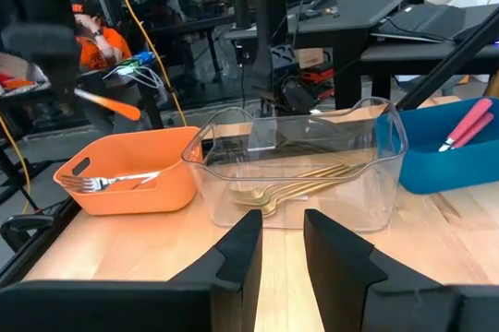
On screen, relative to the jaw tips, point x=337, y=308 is lower.
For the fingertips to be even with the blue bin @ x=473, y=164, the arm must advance 0.25 m.
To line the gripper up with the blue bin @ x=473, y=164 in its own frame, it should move 0.26 m to the right and 0.06 m down.
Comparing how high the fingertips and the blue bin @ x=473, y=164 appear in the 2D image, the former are lower.
